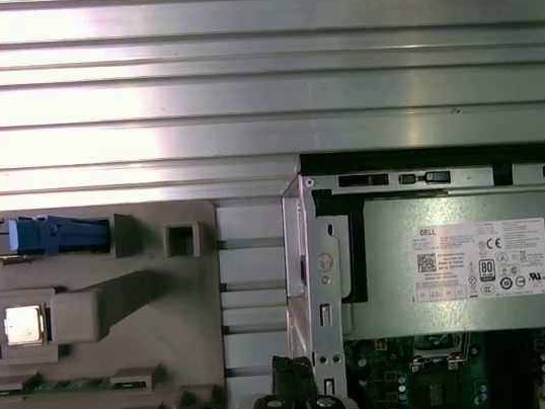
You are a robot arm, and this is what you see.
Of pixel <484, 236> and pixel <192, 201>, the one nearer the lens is pixel <484, 236>.
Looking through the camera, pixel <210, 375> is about 14.2 in away.
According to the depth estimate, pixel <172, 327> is 14.3 in from the camera.
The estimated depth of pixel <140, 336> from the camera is 14.3 in.
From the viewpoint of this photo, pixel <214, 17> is 15.3 in away.
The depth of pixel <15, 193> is 14.7 in.
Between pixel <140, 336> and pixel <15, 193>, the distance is 7.0 in.
